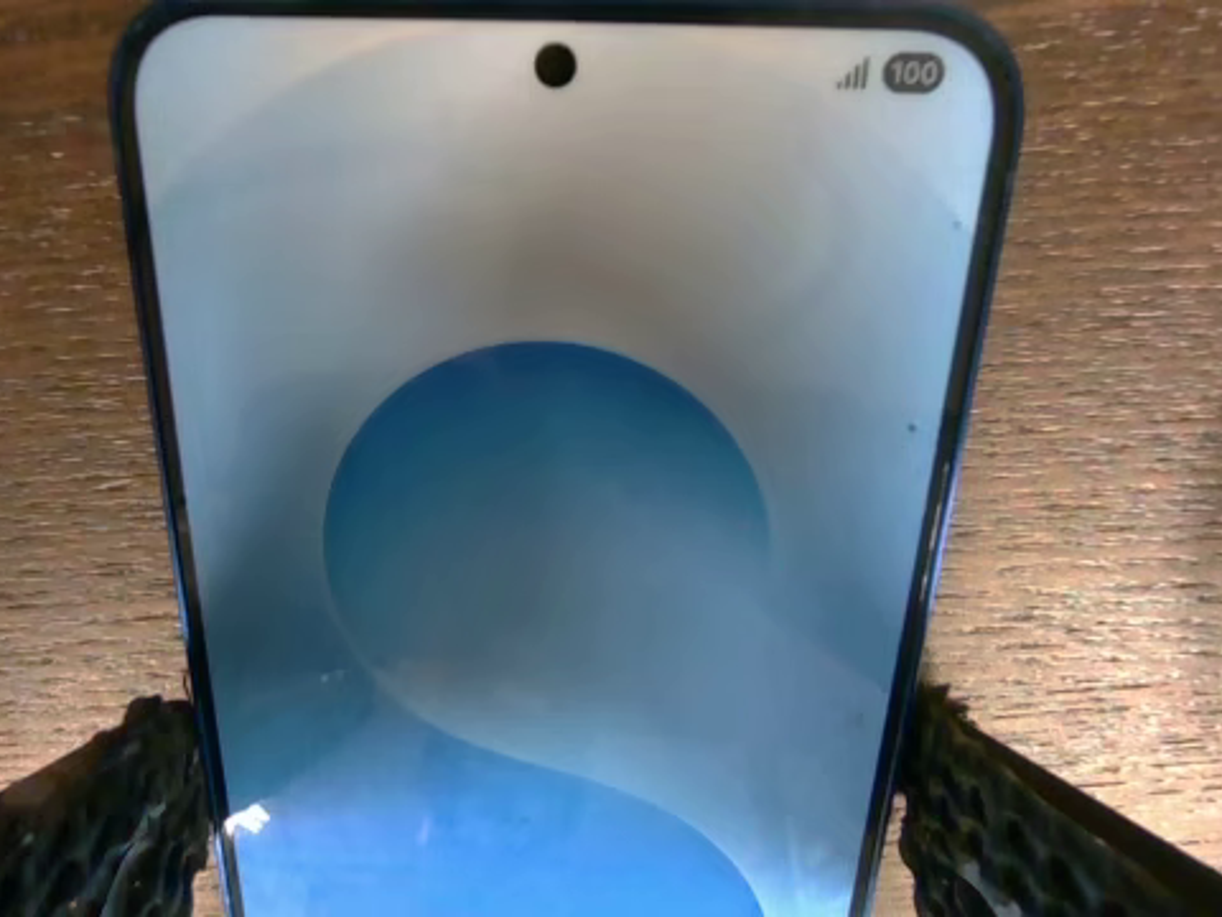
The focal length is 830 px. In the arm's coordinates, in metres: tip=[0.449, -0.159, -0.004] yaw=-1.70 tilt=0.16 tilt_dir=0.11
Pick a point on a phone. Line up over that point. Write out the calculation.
Phone: pixel (566, 245)
Going straight down, the gripper lands at: (569, 753)
Gap right in the image ≈ 0.000 m
Gap up in the image ≈ 0.056 m
Image right, in the arm's axes = (cos(yaw), sin(yaw)) = (cos(-1.70), sin(-1.70)) = (-0.129, -0.992)
Image up, in the arm's axes = (-sin(yaw), cos(yaw)) = (0.992, -0.129)
Move = gap right * image right + gap up * image up = 0.000 * (-0.129, -0.992) + 0.056 * (0.992, -0.129) = (0.056, -0.007) m
Target = tip + move = (0.449, -0.159) + (0.056, -0.007) = (0.505, -0.166) m
Distance to move = sqrt(0.056^2 + (-0.007)^2) = 0.056 m
Lined up already (within 0.02 m)? 0.056 >= 0.02, so no
